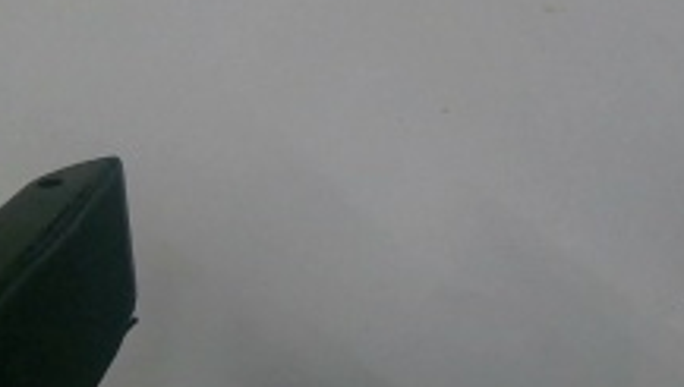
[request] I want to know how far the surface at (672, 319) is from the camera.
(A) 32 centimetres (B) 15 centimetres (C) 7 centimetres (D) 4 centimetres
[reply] (B)
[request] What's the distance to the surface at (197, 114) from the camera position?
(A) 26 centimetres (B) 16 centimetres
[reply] (B)
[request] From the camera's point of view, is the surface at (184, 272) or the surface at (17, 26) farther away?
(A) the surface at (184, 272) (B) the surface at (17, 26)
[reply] (B)
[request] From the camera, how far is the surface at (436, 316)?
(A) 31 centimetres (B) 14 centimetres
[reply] (B)
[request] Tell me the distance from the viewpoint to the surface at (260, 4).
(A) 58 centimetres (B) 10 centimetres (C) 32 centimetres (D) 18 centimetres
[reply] (D)
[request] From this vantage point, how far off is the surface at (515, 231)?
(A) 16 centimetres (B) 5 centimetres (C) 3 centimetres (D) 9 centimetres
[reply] (A)
